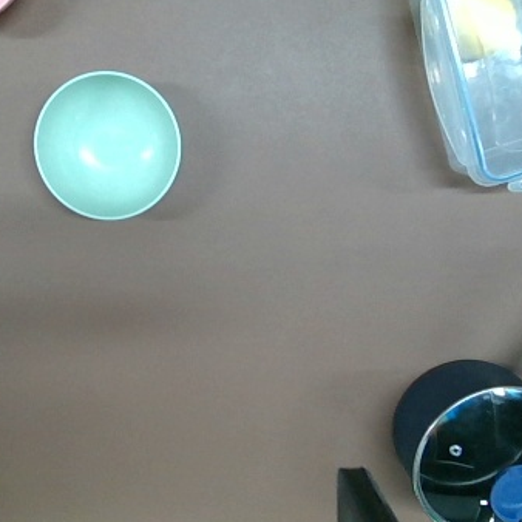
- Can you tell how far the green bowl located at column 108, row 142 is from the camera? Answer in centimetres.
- 59.5 centimeters
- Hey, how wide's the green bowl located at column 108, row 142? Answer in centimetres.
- 13.6 centimeters
